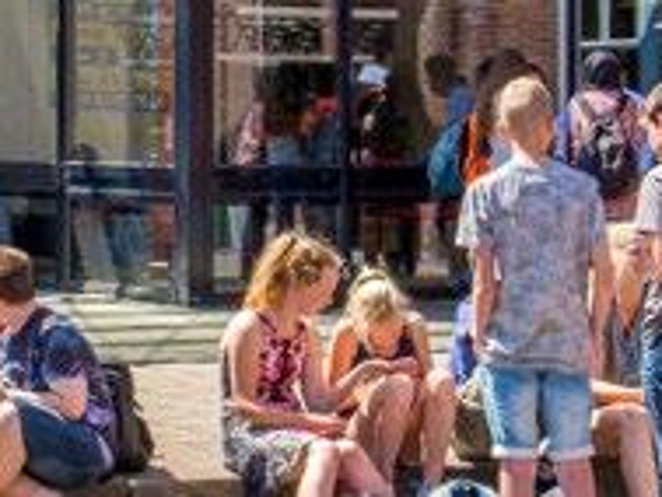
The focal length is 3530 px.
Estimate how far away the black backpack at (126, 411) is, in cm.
953.9
